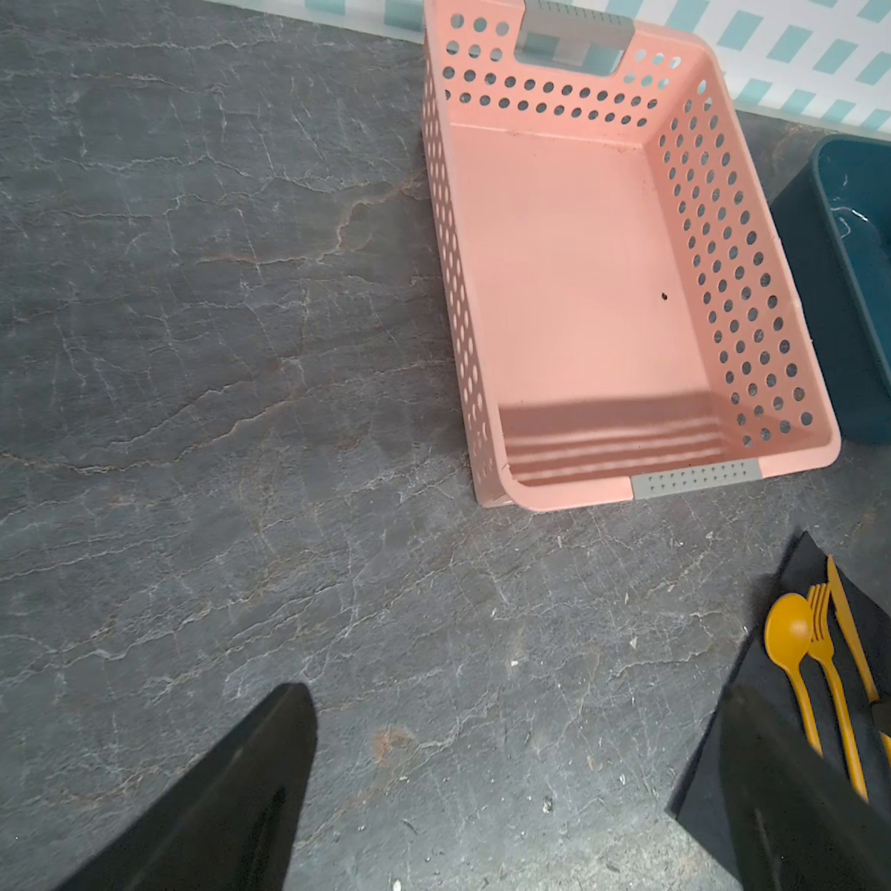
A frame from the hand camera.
Ignoring the half of the frame that the part of the pink basket at pixel (640, 376) is in, which half remains to look at, left or right?
left
Which half of the picture would contain the part of the pink basket at pixel (640, 376), right or left, after a flip that keeps the top and bottom edges where they are?
left
Swinging the camera to the left, is the spoon at pixel (788, 620) lost from view earlier or later than the middle of the current shot?
earlier
